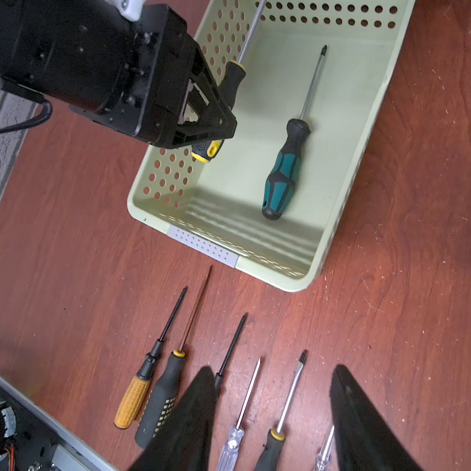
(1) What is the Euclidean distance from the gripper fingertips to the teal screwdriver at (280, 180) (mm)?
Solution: 209 mm.
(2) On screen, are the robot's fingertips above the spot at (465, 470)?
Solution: Yes.
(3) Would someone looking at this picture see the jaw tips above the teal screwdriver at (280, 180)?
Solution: No.
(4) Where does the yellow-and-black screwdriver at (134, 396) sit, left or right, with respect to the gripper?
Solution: Left.
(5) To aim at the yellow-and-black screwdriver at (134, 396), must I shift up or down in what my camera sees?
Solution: Down.
